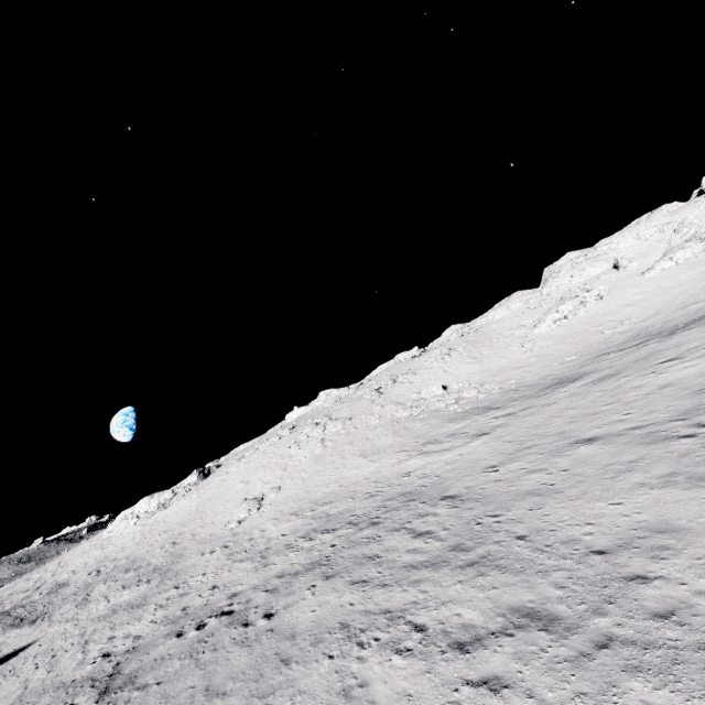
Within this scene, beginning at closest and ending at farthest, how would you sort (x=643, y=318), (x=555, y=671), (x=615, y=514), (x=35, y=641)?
(x=555, y=671)
(x=615, y=514)
(x=35, y=641)
(x=643, y=318)

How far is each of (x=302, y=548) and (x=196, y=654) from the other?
6.64 m

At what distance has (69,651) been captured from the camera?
61.0 ft

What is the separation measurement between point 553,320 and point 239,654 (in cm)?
4769

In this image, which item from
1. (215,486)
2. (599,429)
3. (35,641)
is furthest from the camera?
(215,486)

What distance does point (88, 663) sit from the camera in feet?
53.3

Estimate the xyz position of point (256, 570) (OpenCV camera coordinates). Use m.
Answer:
(-5.05, 11.40, 18.47)

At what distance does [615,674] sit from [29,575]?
6639 centimetres

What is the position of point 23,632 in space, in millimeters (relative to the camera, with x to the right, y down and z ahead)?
(-22067, 18814, 23656)

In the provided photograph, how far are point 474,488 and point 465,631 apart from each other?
7.98 meters

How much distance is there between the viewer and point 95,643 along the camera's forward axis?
59.7 feet

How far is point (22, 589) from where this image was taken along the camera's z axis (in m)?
37.0

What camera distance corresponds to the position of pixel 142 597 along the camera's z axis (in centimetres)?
2227

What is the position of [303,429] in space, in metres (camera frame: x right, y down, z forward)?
(-6.12, 9.56, 44.00)

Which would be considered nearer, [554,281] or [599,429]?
[599,429]

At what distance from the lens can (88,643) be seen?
18.6 metres

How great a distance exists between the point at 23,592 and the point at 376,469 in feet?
127

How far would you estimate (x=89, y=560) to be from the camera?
3700 centimetres

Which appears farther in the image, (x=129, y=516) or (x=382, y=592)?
(x=129, y=516)

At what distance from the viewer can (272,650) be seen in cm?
1075

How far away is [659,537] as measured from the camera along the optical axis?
351 inches

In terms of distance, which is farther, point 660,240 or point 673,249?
point 660,240

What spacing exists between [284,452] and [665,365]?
3424 centimetres
